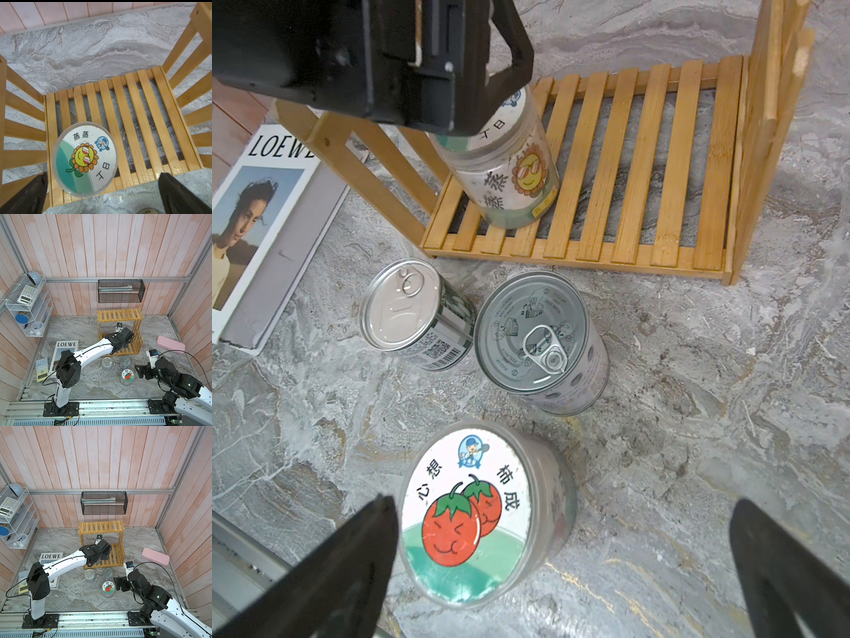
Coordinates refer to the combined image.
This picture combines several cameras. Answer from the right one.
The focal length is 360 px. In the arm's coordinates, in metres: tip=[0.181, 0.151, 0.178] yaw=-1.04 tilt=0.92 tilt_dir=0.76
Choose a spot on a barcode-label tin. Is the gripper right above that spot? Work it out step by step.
Barcode-label tin: at (416, 314)
Going straight down, the gripper lands at: (636, 500)
Gap right in the image ≈ -0.154 m
Gap up in the image ≈ 0.121 m
Image right, in the arm's axes = (cos(yaw), sin(yaw)) = (cos(-1.04), sin(-1.04)) = (0.506, -0.862)
Image up, in the arm's axes = (-sin(yaw), cos(yaw)) = (0.862, 0.506)
Move = gap right × image right + gap up × image up = -0.154 × (0.506, -0.862) + 0.121 × (0.862, 0.506) = (0.026, 0.194) m
Goal = tip + move = (0.181, 0.151) + (0.026, 0.194) = (0.207, 0.345) m
Length of the move = √(0.026² + 0.194²) = 0.196 m
Lined up (within 0.02 m)? 0.196 ≥ 0.02, so no
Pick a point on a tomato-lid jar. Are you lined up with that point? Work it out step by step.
Tomato-lid jar: at (481, 513)
Going straight down, the gripper lands at: (636, 500)
Gap right in the image ≈ -0.070 m
Gap up in the image ≈ -0.004 m
Image right, in the arm's axes = (cos(yaw), sin(yaw)) = (cos(-1.04), sin(-1.04)) = (0.506, -0.862)
Image up, in the arm's axes = (-sin(yaw), cos(yaw)) = (0.862, 0.506)
Move = gap right × image right + gap up × image up = -0.070 × (0.506, -0.862) + (-0.004) × (0.862, 0.506) = (-0.039, 0.058) m
Goal = tip + move = (0.181, 0.151) + (-0.039, 0.058) = (0.142, 0.209) m
Length of the move = √((-0.039)² + 0.058²) = 0.070 m
Lined up (within 0.02 m)? 0.070 ≥ 0.02, so no
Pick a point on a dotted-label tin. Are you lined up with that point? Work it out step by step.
Dotted-label tin: at (538, 341)
Going straight down, the gripper lands at: (636, 500)
Gap right in the image ≈ -0.044 m
Gap up in the image ≈ 0.083 m
Image right, in the arm's axes = (cos(yaw), sin(yaw)) = (cos(-1.04), sin(-1.04)) = (0.506, -0.862)
Image up, in the arm's axes = (-sin(yaw), cos(yaw)) = (0.862, 0.506)
Move = gap right × image right + gap up × image up = -0.044 × (0.506, -0.862) + 0.083 × (0.862, 0.506) = (0.049, 0.080) m
Goal = tip + move = (0.181, 0.151) + (0.049, 0.080) = (0.230, 0.231) m
Length of the move = √(0.049² + 0.080²) = 0.094 m
Lined up (within 0.02 m)? 0.094 ≥ 0.02, so no
